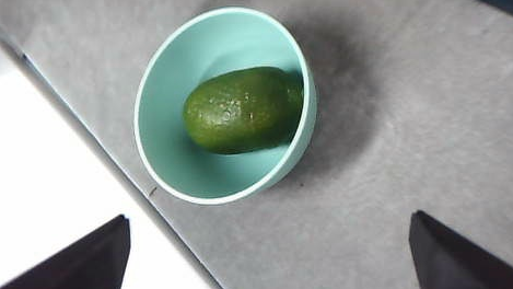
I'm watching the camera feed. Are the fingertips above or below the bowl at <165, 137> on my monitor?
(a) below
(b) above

a

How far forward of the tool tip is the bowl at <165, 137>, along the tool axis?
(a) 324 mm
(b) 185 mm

b

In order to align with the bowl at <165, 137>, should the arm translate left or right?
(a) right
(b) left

b

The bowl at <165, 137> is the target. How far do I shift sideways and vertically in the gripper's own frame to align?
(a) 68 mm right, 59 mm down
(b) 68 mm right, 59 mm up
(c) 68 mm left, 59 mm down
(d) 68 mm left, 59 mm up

c

